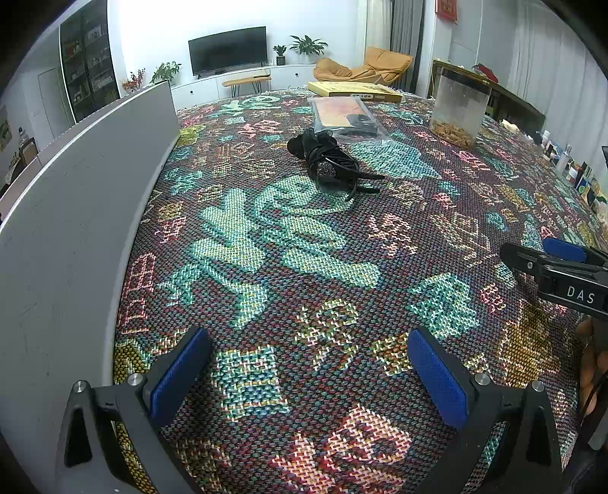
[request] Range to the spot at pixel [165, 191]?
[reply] ~19.2 cm
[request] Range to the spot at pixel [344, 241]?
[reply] ~15.2 cm
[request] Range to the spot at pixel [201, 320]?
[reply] ~11.5 cm
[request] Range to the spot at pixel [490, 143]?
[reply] ~31.9 cm
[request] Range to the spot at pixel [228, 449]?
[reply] ~7.5 cm
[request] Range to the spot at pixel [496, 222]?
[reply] ~16.9 cm
